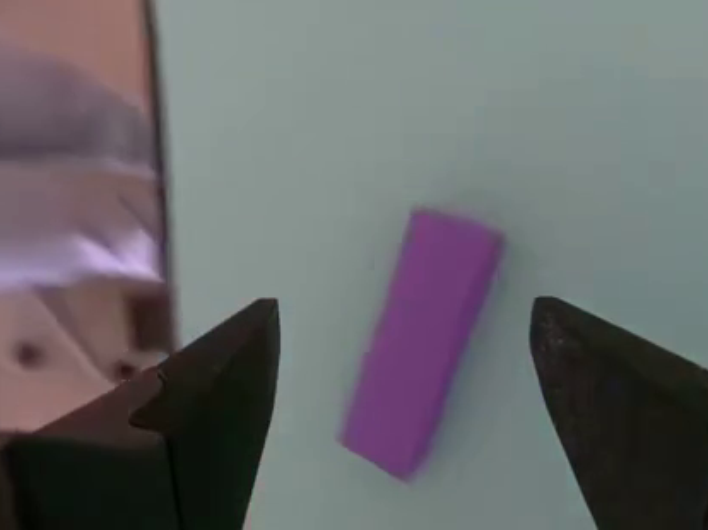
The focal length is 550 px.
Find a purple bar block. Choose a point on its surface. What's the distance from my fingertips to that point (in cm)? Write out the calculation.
Where the fingertips would meet: pixel (402, 320), depth: about 10.9 cm
Purple bar block: pixel (424, 335), depth: about 16.2 cm
Forward = object depth - fingertip depth = 16.2 - 10.9 = 5.3 cm
Right of the fingertips: about 1.2 cm
Down from the fingertips: about 1.4 cm
Straight-line distance = sqrt(forward^2 + right^2 + down^2) = sqrt(5.3^2 + 1.2^2 + 1.4^2) = 5.6 cm
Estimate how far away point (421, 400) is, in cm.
16.1
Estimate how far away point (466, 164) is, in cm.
16.5
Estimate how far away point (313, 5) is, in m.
0.19
